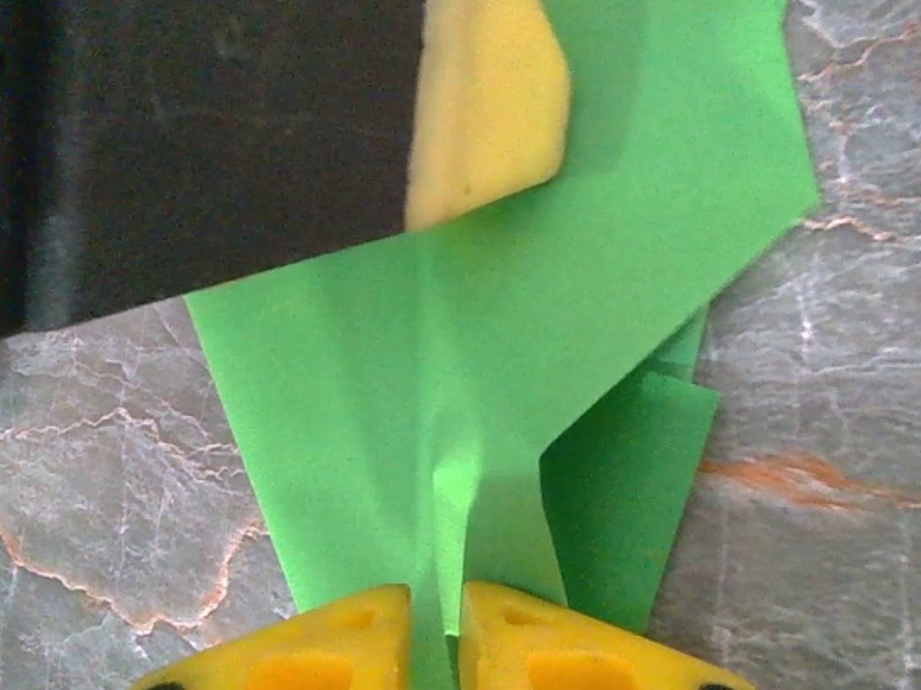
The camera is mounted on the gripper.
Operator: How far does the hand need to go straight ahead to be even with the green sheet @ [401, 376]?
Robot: 2.7 cm more.
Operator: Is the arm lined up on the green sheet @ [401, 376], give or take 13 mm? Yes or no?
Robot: no
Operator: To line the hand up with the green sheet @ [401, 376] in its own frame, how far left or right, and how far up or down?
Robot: Move the gripper 0.7 cm to the left and 2.4 cm up.
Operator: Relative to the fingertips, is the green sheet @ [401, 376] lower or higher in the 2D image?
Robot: The green sheet @ [401, 376] is higher in the 2D image.
